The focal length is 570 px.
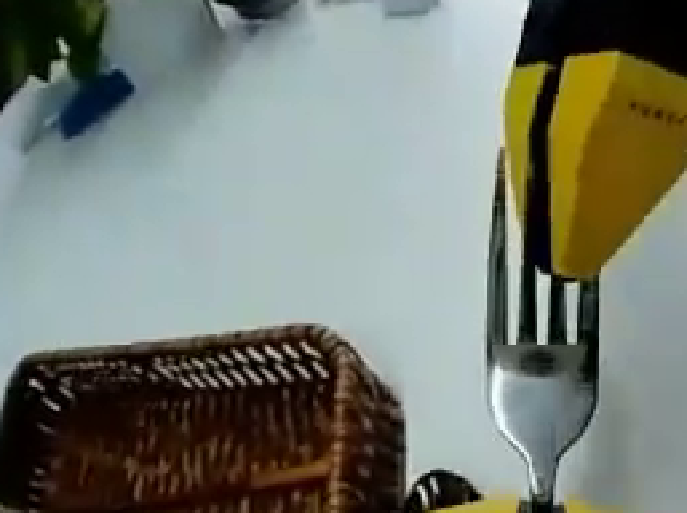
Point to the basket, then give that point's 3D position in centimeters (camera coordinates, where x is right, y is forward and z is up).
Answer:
[340,418], at (-0.3, 19.5, -5.6)

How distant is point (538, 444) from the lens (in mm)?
116

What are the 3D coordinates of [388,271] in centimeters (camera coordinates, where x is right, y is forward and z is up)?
(2.4, 30.0, -0.8)

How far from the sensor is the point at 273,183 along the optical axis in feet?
1.294

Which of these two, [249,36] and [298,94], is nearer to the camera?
[298,94]

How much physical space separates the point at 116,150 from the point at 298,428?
41.8 centimetres

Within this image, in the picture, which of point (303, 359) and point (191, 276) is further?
point (191, 276)

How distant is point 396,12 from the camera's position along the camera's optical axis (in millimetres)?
485

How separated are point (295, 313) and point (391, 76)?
8.32 inches

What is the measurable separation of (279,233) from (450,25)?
234mm

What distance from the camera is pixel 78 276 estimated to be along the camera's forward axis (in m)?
0.441

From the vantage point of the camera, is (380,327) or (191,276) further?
(191,276)

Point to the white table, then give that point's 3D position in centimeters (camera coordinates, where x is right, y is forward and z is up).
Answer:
(276, 175), at (-4.9, 40.0, 5.6)

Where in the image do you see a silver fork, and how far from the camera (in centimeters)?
(541,383), 12.0 centimeters

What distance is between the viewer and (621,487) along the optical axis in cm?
18.3

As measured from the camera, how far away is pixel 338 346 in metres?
0.217

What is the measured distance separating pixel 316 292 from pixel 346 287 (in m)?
0.018

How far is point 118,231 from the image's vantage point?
453mm

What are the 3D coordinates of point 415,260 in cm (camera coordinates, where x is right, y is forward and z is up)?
(3.8, 29.7, -0.2)

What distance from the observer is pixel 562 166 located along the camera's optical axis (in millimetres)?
103
